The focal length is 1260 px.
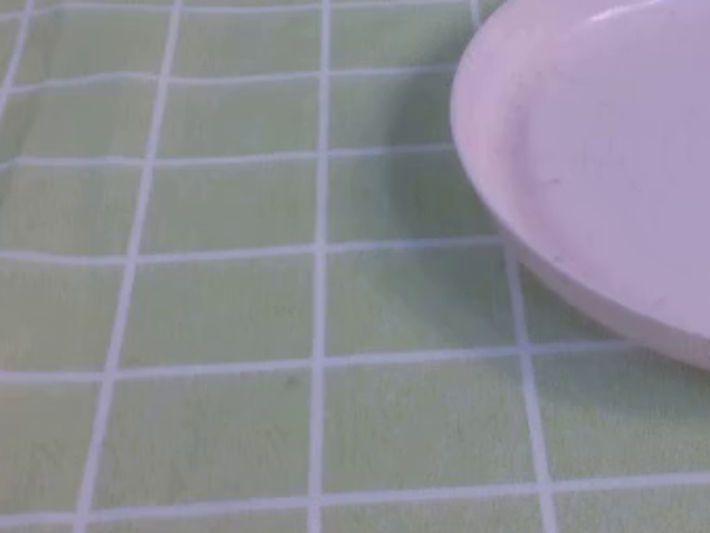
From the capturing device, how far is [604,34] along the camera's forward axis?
0.372m

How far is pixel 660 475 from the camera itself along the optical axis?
25.8 centimetres

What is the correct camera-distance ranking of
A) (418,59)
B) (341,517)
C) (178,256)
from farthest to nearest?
1. (418,59)
2. (178,256)
3. (341,517)

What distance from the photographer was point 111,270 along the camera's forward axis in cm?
31.8

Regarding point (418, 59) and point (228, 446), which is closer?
point (228, 446)

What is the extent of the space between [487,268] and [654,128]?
0.231 ft

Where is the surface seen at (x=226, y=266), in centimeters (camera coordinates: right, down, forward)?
(-3.2, 0.0, 31.6)

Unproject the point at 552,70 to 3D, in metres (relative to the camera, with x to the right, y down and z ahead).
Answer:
(0.057, -0.057, 0.362)

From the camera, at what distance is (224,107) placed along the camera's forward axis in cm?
36.7

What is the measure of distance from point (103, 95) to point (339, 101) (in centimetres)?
7.0

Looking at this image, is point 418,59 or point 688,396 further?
point 418,59

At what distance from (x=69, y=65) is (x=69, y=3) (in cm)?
3.8

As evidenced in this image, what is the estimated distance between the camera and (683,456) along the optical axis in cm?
26.1

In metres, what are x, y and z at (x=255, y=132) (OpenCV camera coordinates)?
(-0.028, -0.038, 0.357)

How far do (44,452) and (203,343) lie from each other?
0.141 feet

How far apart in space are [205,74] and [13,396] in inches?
5.08

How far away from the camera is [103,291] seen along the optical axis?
313 millimetres

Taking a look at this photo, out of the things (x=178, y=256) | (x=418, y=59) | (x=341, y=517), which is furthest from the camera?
(x=418, y=59)

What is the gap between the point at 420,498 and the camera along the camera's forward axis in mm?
259

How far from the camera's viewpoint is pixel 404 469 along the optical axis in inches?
10.44

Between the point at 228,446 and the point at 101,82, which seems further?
the point at 101,82

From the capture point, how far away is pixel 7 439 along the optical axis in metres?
0.280

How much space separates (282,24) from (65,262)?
11.8cm
